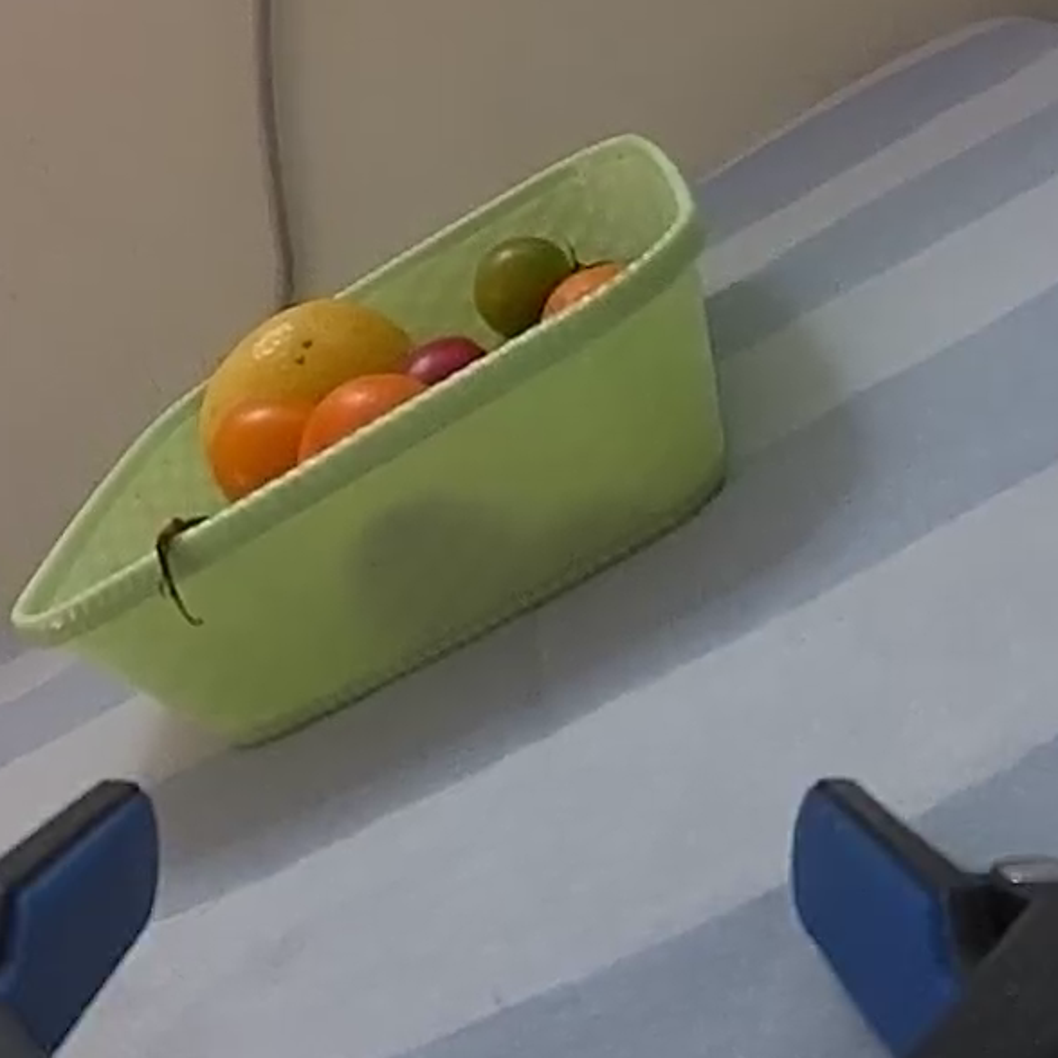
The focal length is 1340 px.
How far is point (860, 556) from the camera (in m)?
0.23
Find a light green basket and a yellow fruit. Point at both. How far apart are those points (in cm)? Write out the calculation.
Light green basket: pixel (584, 440), depth ≈ 26.6 cm
Yellow fruit: pixel (323, 341), depth ≈ 35.8 cm
Difference in the image plane ≈ 7.0 cm
Depth difference = 35.8 - 26.6 = 9.2 cm
Distance = √(difference in the image plane² + depth difference²) = √(7.0² + 9.2²) = 11.6 cm
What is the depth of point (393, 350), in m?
0.37
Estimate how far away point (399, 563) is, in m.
0.27
